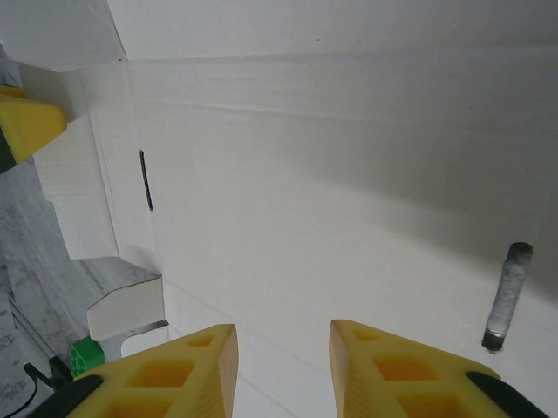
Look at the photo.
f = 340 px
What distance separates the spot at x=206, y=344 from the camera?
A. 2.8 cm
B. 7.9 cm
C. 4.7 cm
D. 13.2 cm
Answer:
B
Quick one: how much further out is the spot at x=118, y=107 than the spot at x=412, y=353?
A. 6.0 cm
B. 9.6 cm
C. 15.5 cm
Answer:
C
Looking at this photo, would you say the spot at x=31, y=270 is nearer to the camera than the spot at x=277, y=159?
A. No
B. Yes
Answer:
A
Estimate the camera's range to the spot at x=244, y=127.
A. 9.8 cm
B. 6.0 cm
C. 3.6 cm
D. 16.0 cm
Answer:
D
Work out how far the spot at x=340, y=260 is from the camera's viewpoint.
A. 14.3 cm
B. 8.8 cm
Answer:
A
